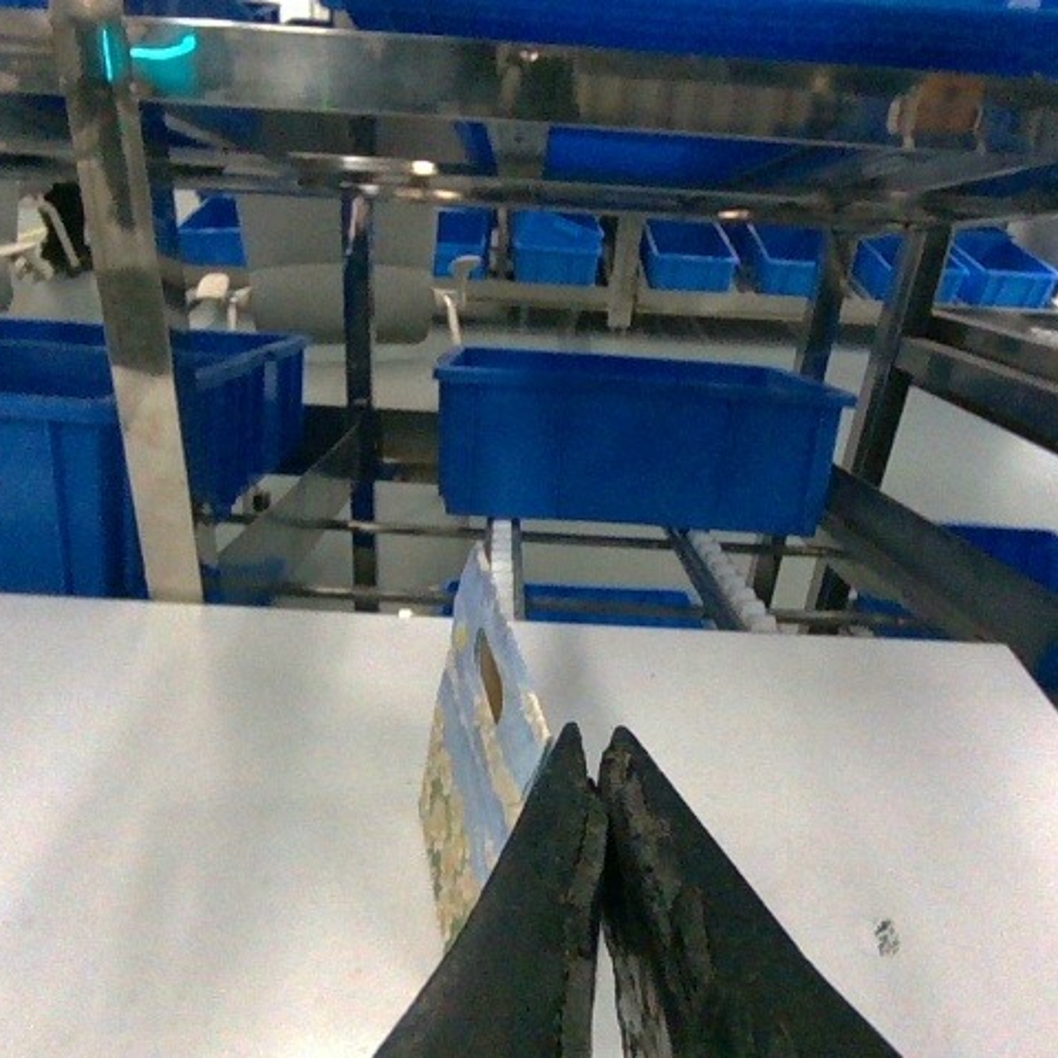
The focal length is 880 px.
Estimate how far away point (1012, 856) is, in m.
0.452
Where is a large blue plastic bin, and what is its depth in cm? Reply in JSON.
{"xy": [549, 435], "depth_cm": 98.8}
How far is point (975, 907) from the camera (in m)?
0.422
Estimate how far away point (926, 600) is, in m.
0.888
